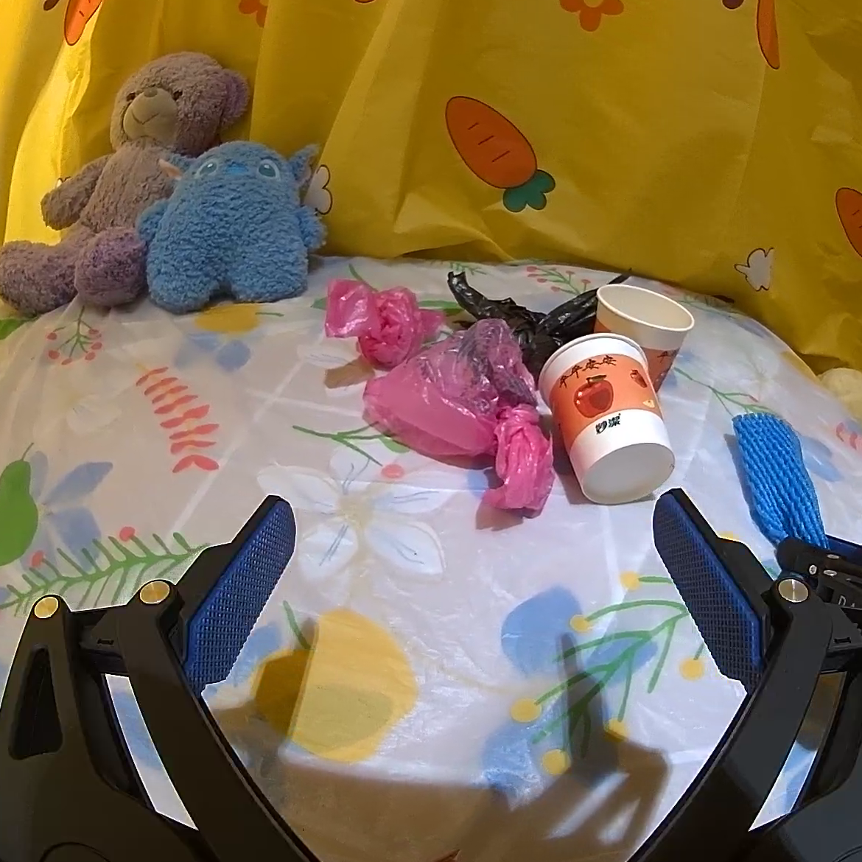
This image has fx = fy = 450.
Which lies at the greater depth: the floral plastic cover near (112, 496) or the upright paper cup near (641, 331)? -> It would be the upright paper cup.
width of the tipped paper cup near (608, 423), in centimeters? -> Somewhere near 5.6 cm.
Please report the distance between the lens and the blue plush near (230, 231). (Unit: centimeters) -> Approximately 35.8 cm.
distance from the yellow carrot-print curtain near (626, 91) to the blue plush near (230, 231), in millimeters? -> My estimate is 429 mm.
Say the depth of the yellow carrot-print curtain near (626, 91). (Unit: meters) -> I'd say 0.393 m.
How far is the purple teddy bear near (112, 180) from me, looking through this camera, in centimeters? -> Its depth is about 37.2 cm.
